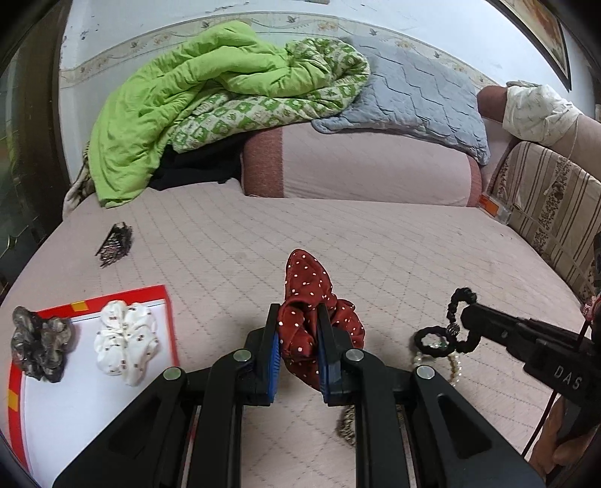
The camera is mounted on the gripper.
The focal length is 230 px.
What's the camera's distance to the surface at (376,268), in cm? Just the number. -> 34.6
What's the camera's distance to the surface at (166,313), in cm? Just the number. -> 20.7
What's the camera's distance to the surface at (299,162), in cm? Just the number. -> 53.4
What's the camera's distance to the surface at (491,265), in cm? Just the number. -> 36.7
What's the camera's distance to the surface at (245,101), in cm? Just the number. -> 48.0
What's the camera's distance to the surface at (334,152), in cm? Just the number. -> 53.4
